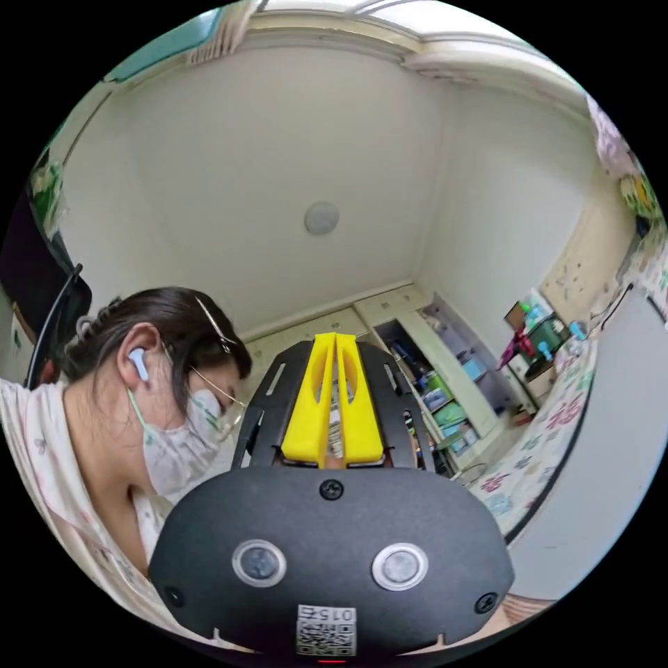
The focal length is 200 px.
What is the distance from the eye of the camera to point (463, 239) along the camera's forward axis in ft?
8.730

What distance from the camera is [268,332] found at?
13.318 ft

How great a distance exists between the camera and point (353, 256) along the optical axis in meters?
3.207

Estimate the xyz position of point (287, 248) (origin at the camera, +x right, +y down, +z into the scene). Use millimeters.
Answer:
(-687, -1368, 2652)

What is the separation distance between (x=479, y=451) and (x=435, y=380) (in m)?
1.584

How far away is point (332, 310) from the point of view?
4290 mm

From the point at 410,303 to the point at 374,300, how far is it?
0.857 metres

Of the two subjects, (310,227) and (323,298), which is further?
(323,298)

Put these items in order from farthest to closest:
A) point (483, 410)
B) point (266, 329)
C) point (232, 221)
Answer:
point (266, 329) > point (483, 410) > point (232, 221)

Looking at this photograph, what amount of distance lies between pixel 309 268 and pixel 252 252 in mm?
994

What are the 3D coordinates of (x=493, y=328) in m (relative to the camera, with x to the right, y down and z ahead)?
(2.864, -0.247, 2.836)

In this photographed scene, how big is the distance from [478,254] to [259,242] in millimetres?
3414

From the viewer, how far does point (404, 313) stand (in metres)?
4.097

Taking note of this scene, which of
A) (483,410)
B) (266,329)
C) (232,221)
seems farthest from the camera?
(266,329)

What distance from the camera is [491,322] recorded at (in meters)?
2.839

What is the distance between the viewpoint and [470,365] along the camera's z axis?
131.75 inches

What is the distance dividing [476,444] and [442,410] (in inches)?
36.02

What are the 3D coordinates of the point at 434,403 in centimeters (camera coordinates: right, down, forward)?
(180.7, 110.4, 316.7)

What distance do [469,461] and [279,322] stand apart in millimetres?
4488

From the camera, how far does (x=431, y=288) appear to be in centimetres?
393.7

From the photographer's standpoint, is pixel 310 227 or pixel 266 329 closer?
pixel 310 227

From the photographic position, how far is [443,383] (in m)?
3.280
